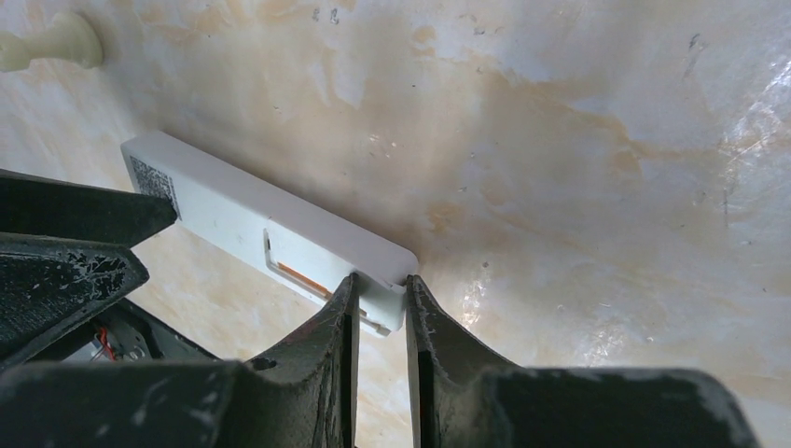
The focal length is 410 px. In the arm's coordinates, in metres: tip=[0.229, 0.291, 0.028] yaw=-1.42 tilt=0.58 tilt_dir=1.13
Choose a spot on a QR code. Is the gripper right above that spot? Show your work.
QR code: at (155, 182)
Where the gripper would land: (384, 282)
Offset right in the picture ≈ -0.119 m
Offset up in the picture ≈ 0.015 m
Picture right, in the arm's axes = (cos(yaw), sin(yaw)) = (cos(-1.42), sin(-1.42)) = (0.150, -0.989)
Picture up, in the arm's axes = (-sin(yaw), cos(yaw)) = (0.989, 0.150)
Move = offset right * picture right + offset up * picture up = -0.119 * (0.150, -0.989) + 0.015 * (0.989, 0.150) = (-0.003, 0.120) m
Target = tip + move = (0.229, 0.291) + (-0.003, 0.120) = (0.226, 0.411) m
Distance to move = sqrt((-0.003)^2 + 0.120^2) = 0.120 m
Lined up (within 0.02 m)? 0.120 >= 0.02, so no
